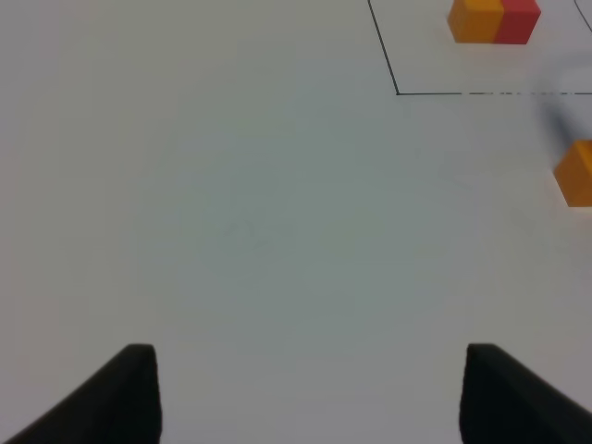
measured depth of the point at (166, 239) (inches) = 13.6
measured depth of the point at (578, 356) (inches) = 12.5
measured depth of the point at (548, 429) (inches) = 3.4
measured depth of the point at (206, 361) (inches) = 11.7
